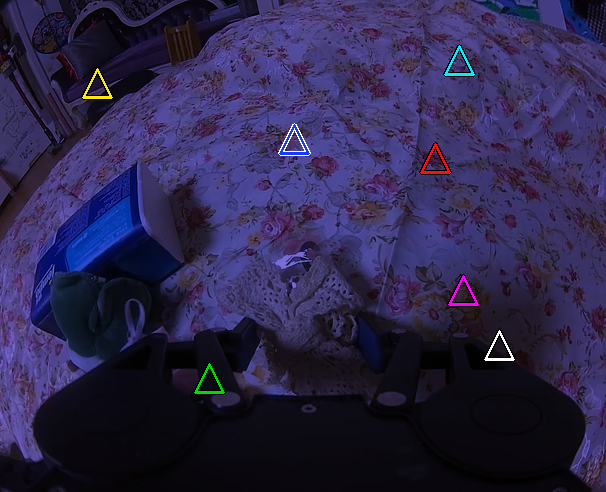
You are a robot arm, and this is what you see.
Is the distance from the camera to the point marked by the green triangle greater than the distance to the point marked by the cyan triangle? no
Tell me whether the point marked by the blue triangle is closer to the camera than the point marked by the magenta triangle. no
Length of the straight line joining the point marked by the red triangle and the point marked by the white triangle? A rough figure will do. about 17 centimeters
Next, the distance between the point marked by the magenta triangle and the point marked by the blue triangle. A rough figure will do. about 20 centimeters
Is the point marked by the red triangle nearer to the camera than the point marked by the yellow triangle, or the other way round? the point marked by the red triangle
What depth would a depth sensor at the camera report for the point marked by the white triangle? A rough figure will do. about 13 centimeters
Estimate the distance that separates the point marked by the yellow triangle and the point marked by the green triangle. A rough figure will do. about 184 centimeters
